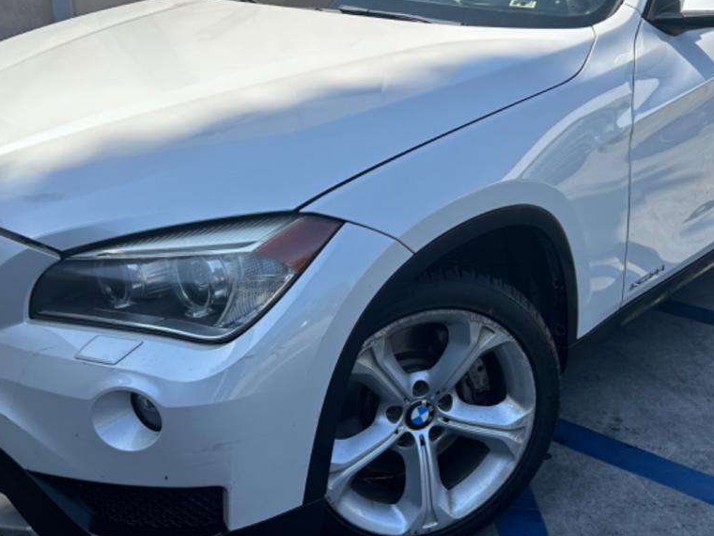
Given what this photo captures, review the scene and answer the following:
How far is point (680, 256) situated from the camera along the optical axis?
3506 millimetres

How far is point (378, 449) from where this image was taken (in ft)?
8.74

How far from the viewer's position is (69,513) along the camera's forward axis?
2.33m

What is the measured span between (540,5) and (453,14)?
26cm

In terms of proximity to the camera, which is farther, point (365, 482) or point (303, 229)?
point (365, 482)

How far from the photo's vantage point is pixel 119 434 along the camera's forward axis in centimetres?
224

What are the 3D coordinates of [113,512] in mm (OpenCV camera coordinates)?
(-519, 519, 2344)

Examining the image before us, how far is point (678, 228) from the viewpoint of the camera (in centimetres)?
342

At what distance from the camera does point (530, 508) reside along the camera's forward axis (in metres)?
3.16

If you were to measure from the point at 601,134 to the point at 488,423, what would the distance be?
2.78 feet

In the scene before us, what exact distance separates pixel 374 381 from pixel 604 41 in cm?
119

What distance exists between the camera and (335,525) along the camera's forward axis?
2.64 metres

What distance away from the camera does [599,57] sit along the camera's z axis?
117 inches

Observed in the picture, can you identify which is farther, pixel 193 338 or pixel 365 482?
pixel 365 482

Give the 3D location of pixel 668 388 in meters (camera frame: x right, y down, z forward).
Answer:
(1.11, 0.43, 3.81)

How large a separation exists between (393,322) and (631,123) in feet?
3.35

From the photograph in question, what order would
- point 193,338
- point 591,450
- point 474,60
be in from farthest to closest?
point 591,450
point 474,60
point 193,338

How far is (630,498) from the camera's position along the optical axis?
3179mm

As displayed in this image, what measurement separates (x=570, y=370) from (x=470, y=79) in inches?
62.1

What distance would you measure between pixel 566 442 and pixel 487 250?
87 centimetres

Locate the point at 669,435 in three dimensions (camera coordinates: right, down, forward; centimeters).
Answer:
(103, 55, 351)

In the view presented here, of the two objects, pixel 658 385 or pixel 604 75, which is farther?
pixel 658 385

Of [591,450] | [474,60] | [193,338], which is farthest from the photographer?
[591,450]
